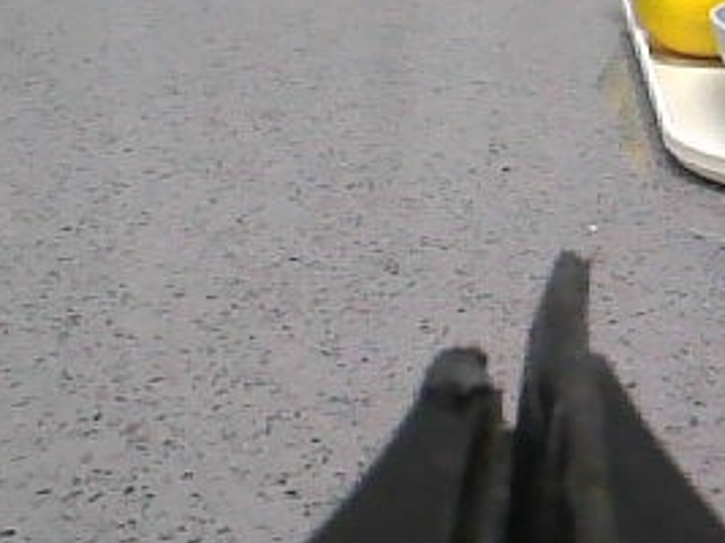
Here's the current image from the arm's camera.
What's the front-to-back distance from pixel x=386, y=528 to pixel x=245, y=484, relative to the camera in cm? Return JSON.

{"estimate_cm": 20.3}

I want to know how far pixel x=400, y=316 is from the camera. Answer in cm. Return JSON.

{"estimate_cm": 35.9}

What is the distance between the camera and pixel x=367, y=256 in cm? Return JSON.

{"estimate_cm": 39.4}

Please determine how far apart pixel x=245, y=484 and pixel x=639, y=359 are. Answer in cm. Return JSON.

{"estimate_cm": 10.9}

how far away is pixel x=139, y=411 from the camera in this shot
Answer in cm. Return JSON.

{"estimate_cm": 31.6}

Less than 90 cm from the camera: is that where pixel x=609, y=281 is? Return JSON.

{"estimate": true}

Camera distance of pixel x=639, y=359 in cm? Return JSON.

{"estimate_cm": 34.0}

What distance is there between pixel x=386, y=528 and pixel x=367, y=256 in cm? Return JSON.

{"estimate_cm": 30.8}

